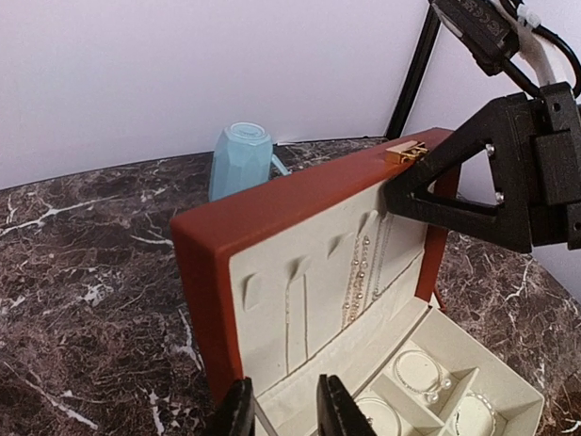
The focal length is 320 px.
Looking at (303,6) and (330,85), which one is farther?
(330,85)

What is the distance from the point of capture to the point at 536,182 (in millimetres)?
106

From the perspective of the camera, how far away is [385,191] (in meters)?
0.163

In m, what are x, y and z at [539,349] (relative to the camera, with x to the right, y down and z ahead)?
(0.358, 0.187, 0.342)

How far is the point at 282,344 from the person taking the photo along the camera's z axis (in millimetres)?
138

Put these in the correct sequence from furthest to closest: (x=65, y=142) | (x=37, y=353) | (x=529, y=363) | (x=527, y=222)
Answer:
(x=65, y=142) > (x=529, y=363) > (x=37, y=353) > (x=527, y=222)

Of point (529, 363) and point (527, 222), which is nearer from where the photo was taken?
point (527, 222)

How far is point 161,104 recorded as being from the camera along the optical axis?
47.6cm

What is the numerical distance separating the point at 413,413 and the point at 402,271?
0.137 meters

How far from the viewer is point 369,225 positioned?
0.169m

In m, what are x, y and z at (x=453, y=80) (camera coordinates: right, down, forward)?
(0.400, -0.335, 0.675)

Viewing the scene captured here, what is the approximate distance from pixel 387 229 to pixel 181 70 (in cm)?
42.8

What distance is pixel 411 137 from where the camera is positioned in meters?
0.188

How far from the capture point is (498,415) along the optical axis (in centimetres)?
25.5

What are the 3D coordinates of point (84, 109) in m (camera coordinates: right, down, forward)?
(-0.312, -0.166, 0.403)

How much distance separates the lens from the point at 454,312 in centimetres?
37.5

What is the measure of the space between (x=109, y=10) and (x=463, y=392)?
24.66 inches

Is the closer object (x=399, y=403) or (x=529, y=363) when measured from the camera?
(x=399, y=403)

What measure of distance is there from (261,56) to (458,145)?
0.480 metres

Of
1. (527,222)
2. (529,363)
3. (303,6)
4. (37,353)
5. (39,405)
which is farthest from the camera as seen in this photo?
(303,6)

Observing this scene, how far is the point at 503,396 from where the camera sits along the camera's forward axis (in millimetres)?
245

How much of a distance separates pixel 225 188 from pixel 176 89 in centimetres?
21.1

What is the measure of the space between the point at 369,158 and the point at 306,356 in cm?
10.8
